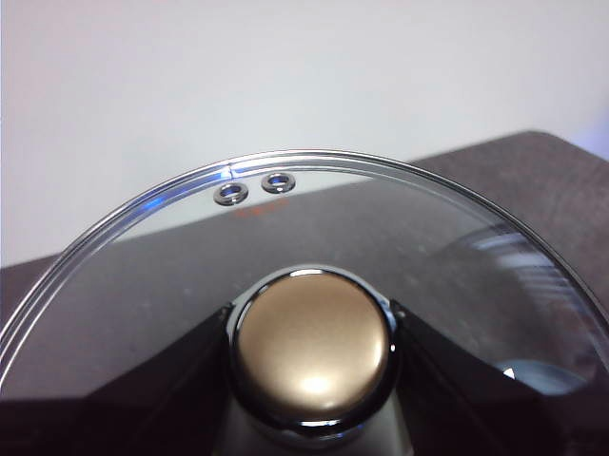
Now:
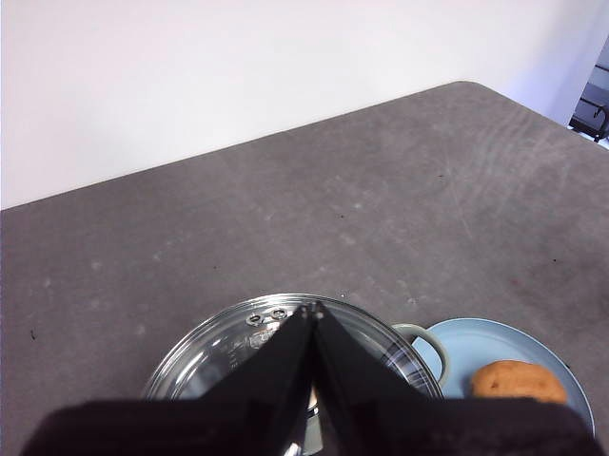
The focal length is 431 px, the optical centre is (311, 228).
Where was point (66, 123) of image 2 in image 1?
[171, 168]
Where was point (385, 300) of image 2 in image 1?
hidden
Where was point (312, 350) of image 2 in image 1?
on the gripper
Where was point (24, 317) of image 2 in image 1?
[127, 331]
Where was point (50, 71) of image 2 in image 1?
[163, 126]
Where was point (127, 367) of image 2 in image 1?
hidden
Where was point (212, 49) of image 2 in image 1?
[295, 106]
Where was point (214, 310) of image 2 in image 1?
hidden
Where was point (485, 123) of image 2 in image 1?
[555, 172]
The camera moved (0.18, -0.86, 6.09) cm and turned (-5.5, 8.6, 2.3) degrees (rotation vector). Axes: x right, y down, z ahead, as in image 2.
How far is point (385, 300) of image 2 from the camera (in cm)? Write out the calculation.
Same point in image 1: hidden, so can't triangulate
Estimated depth ≈ 59.1 cm
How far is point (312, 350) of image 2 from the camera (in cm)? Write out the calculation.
Same point in image 1: it moves with the camera, so can't triangulate
Estimated depth ≈ 11.3 cm
